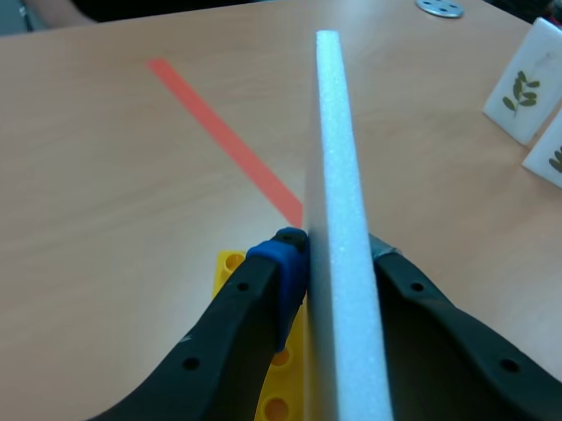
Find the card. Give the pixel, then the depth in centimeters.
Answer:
(341, 270), 7.7 centimeters

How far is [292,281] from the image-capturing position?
0.361 feet

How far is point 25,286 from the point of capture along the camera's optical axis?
0.222 metres

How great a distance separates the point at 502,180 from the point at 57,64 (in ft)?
1.367

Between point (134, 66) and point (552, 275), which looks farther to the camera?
point (134, 66)

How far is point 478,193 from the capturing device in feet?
1.071

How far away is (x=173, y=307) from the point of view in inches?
8.85

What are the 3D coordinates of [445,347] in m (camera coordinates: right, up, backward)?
(0.031, -0.026, -0.073)

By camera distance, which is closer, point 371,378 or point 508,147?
point 371,378

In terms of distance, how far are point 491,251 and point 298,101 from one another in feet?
0.706

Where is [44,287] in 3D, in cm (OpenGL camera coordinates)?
(-13.4, -4.4, -22.3)

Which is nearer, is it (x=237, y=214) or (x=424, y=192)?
(x=237, y=214)

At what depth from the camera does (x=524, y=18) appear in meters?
1.945

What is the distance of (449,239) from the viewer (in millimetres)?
287

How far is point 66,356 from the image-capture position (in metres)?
0.200

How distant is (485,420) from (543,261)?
10.86 inches

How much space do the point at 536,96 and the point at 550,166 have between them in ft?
0.232

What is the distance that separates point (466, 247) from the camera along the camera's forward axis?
28.4cm
